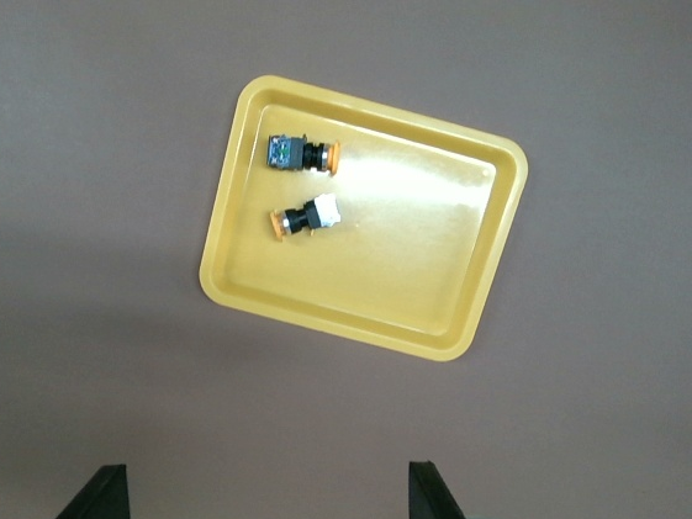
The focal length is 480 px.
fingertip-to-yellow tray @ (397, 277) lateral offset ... 13 centimeters to the right
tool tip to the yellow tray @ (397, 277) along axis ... 42 centimeters
